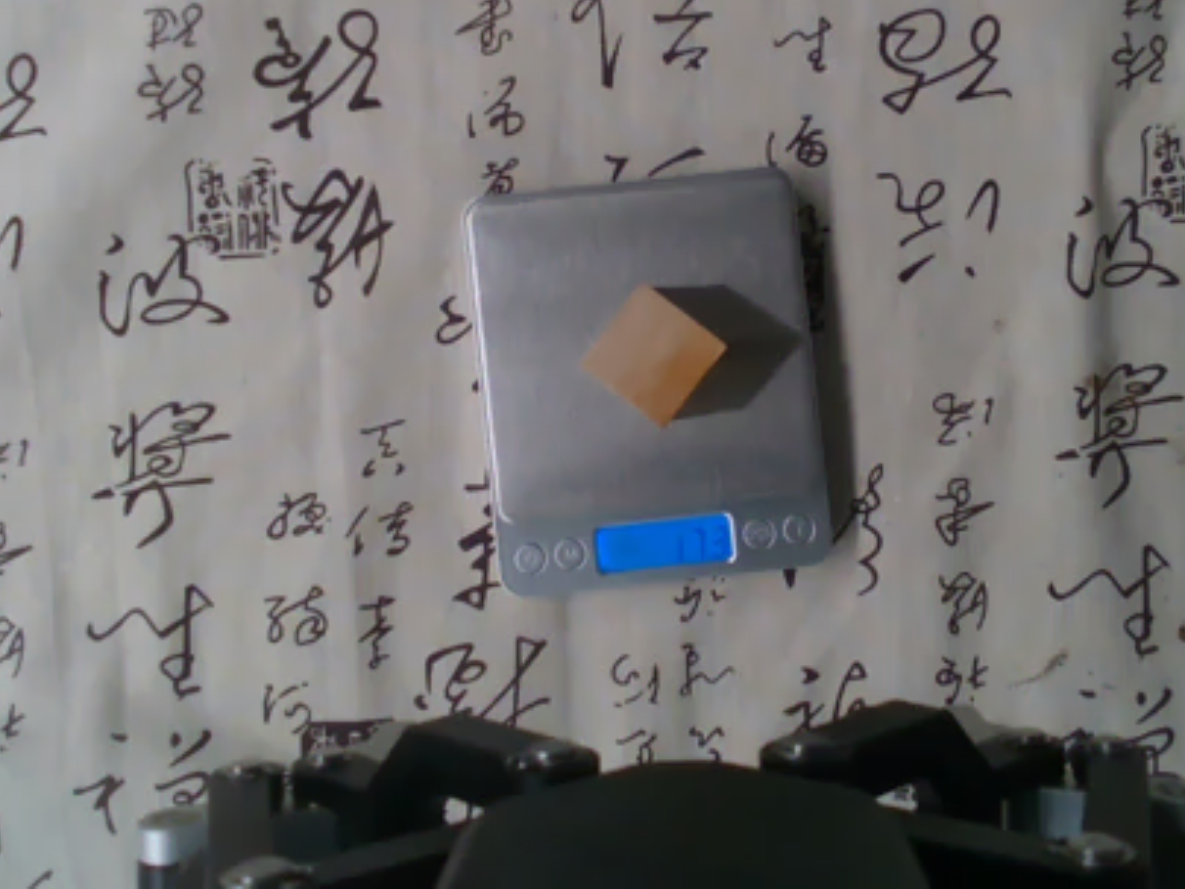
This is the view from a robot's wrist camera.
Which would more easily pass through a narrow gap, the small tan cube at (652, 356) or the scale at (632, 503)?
the small tan cube
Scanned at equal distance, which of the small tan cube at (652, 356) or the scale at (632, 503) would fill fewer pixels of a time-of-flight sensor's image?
the small tan cube
